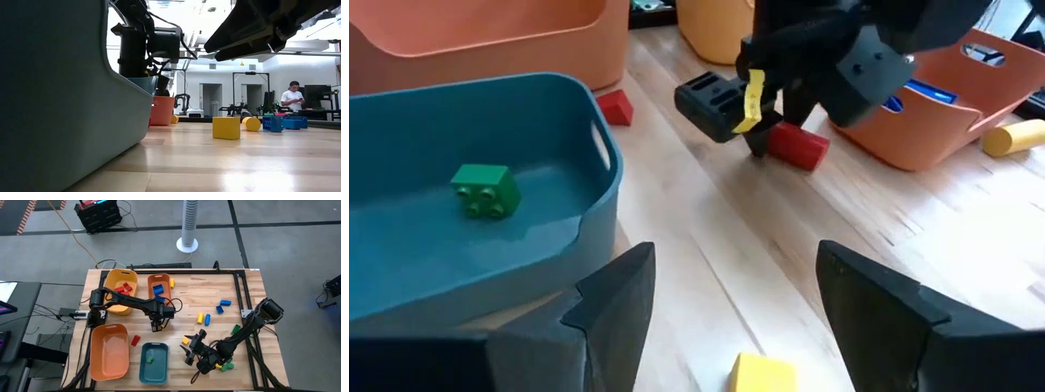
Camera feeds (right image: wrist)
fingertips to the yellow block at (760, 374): 93 mm.
